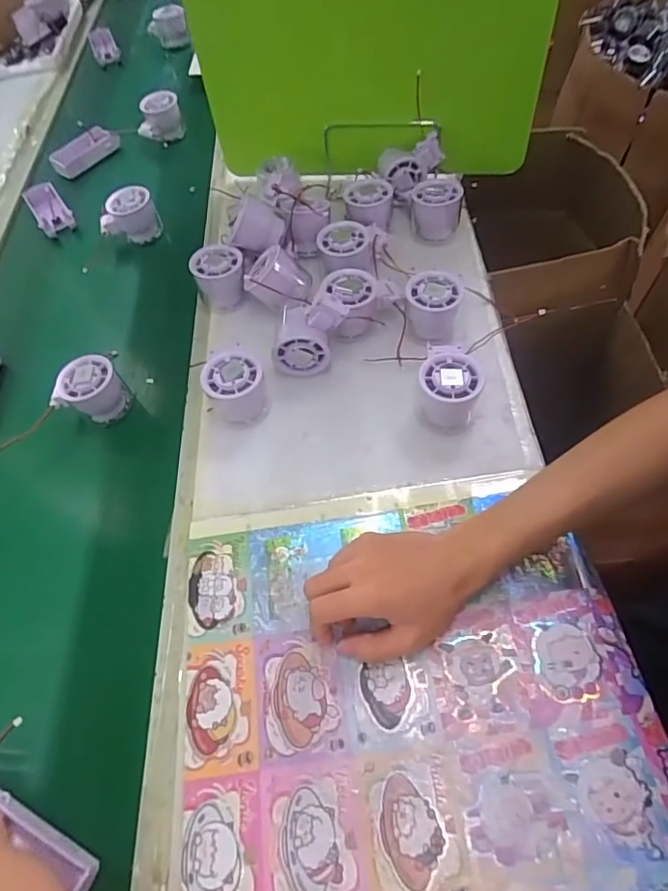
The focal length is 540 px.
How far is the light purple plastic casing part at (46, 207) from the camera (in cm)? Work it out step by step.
Edges: (31, 186), (58, 238)
True size ~ 8.4 cm
Size in pixels = sqrt((58 - 31)**2 + (238 - 186)**2) = 59 px
Distance = focal length * true size / size in pixels = 540 * 8.4 / 59 = 76.9 cm
